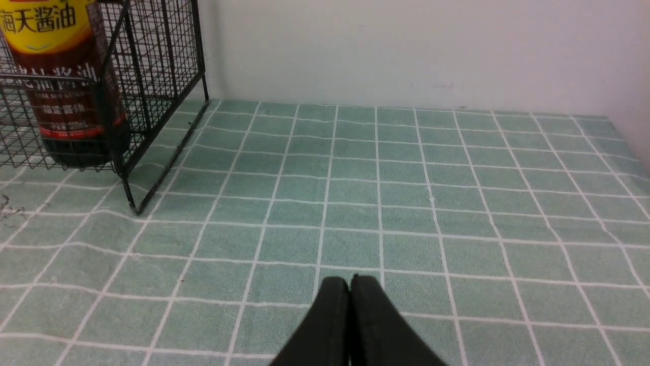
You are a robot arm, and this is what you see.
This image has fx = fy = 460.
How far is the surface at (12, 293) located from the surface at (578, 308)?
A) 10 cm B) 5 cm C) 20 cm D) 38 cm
D
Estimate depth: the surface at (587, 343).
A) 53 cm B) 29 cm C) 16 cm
B
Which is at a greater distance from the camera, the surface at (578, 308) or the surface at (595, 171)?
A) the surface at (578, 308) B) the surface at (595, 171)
B
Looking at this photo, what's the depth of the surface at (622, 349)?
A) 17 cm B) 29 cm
B
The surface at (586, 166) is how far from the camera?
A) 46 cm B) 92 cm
A
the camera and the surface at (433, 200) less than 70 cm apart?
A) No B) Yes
B
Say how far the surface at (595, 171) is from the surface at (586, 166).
1 cm
